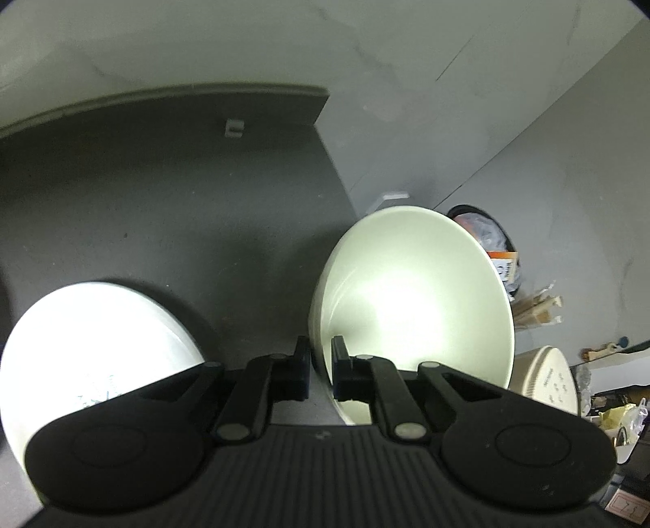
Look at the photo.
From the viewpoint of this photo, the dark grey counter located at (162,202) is 22.7 cm away.
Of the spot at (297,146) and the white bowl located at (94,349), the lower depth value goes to the white bowl located at (94,349).
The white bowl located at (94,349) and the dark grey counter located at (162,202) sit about 13.1 cm from each other.
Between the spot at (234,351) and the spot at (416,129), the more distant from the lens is the spot at (416,129).
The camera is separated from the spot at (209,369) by 9.1 cm.
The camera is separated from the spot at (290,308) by 23.7 cm.
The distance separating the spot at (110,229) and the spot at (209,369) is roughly 18.4 cm.
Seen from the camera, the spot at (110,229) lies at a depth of 20.1 cm.
